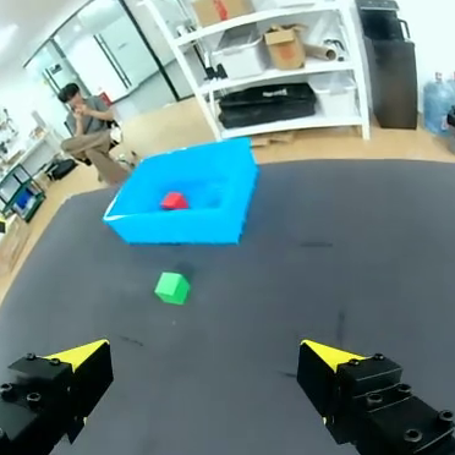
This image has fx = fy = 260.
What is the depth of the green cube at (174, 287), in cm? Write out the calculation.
Real span ≈ 4.3 cm
Opposite edges: (157, 283), (189, 292)
Span in pixels = √((189 - 157)² + (292 - 283)²) = 33 px
Depth = focal length · real span / span in pixels = 260 · 4.3 / 33 = 33.9 cm
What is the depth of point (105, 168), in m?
2.05
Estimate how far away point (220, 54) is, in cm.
122.9
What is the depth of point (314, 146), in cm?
154.5
